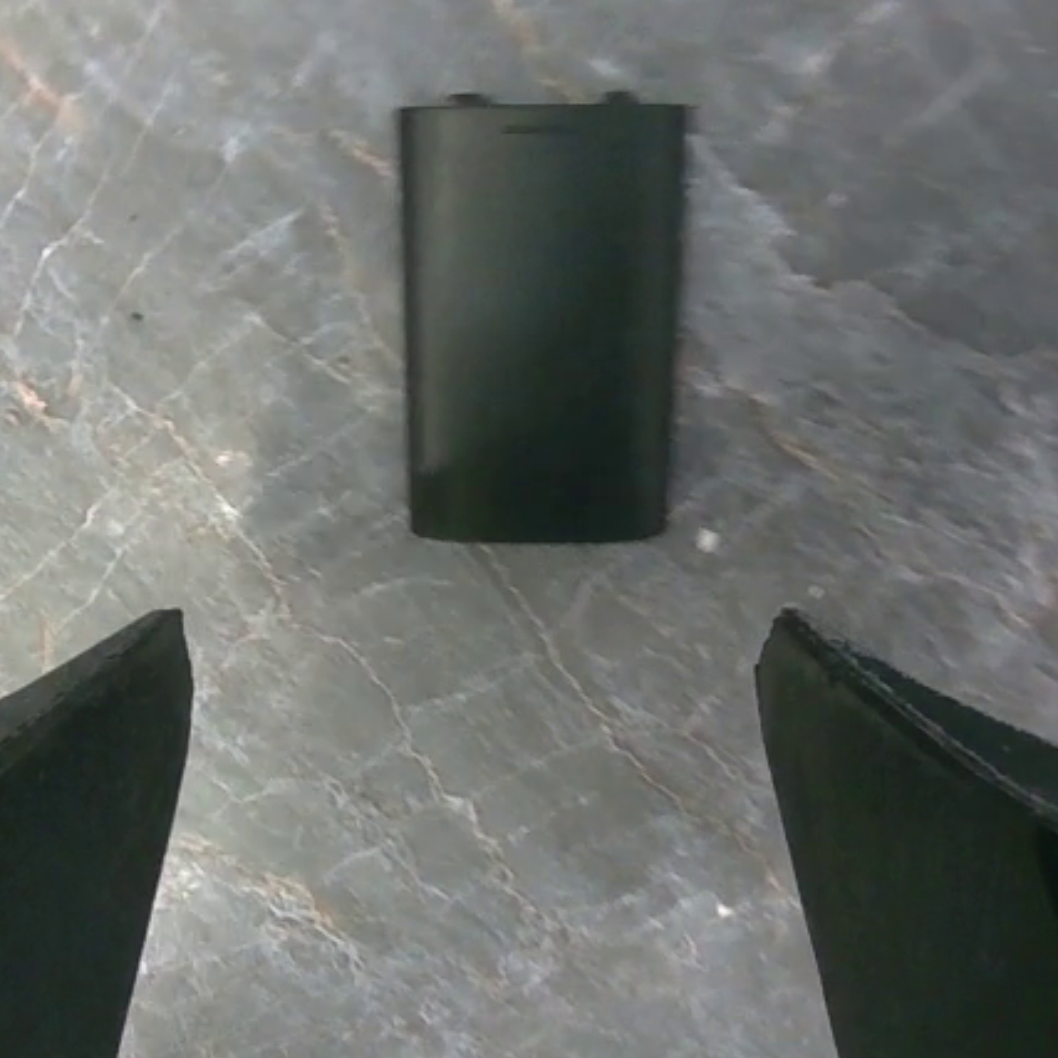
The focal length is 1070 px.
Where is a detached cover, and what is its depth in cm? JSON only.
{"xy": [546, 184], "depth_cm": 14.4}
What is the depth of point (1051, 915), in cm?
7.2
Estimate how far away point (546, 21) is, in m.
0.141
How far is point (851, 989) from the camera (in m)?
0.111
